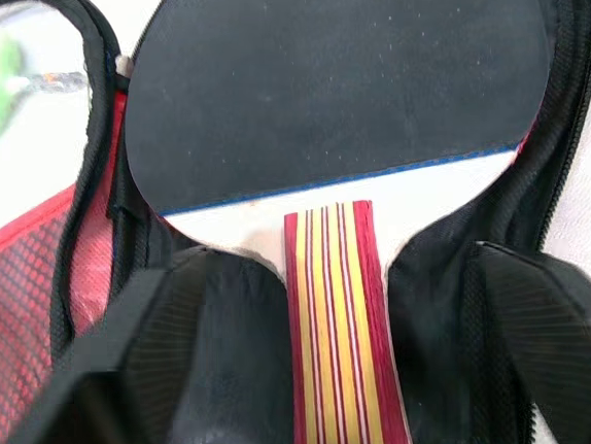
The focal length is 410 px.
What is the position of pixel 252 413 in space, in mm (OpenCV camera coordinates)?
(-12, 54, 113)

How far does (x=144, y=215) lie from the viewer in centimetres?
16.3

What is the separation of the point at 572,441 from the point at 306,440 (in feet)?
0.18

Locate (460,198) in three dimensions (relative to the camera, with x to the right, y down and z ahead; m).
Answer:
(0.047, -0.007, 0.115)

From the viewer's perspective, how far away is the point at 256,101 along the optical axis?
156 mm

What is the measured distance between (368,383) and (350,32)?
0.12m

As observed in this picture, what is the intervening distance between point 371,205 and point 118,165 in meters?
0.12

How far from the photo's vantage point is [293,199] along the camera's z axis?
129 mm

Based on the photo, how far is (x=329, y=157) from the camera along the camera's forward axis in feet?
0.45

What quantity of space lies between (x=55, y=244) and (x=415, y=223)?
0.15m

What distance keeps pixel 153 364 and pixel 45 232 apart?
0.14 m

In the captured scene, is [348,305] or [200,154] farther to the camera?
[200,154]

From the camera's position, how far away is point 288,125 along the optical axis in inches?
5.87

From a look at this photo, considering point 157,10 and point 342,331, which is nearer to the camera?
point 342,331

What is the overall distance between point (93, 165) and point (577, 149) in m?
0.18

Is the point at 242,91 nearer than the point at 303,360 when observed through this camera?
No

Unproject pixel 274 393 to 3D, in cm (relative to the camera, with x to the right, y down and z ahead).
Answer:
(-0.6, 4.8, 11.3)

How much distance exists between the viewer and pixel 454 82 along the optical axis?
130mm

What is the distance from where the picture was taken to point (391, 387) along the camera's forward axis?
10.2cm

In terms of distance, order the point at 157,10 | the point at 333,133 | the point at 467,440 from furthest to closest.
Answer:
the point at 157,10 → the point at 333,133 → the point at 467,440

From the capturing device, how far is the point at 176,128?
0.16 metres

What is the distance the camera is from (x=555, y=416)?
7.2 centimetres

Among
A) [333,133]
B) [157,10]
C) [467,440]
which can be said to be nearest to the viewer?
[467,440]
